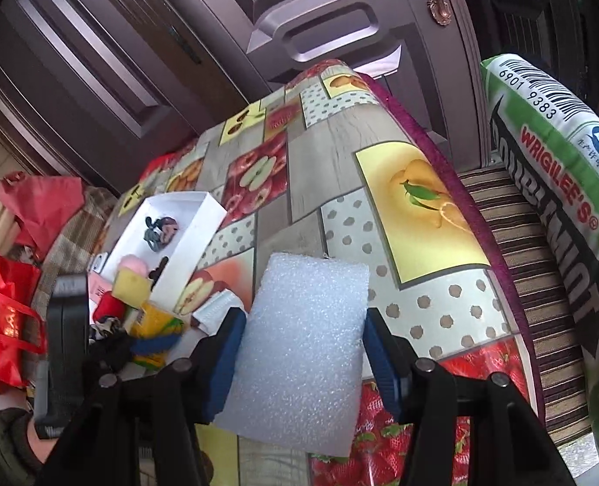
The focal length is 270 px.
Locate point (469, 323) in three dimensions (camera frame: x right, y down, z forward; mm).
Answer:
(104, 49, 134)

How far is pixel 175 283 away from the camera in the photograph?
301mm

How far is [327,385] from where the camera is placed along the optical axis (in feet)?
0.322

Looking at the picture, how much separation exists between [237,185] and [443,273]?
0.312 m

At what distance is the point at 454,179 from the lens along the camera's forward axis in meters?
0.229

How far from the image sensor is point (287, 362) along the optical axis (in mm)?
105

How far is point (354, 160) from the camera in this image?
26.0 centimetres

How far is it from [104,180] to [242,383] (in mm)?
1040

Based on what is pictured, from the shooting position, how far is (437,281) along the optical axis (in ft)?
0.515

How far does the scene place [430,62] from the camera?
2.113ft

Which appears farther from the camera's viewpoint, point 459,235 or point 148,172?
point 148,172

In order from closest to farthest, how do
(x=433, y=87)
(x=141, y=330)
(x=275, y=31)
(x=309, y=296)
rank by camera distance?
(x=309, y=296), (x=141, y=330), (x=275, y=31), (x=433, y=87)

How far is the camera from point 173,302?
30.0 centimetres

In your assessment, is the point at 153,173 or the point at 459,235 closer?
the point at 459,235

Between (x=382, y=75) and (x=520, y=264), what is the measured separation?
72.0 cm

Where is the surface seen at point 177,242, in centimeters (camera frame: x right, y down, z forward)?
(-18.7, -0.1, 38.1)

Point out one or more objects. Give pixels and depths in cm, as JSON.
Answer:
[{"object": "foam sheet", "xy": [307, 341], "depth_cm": 11.2}, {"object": "white box", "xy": [202, 233], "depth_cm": 32.8}]

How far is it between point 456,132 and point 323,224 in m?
0.949
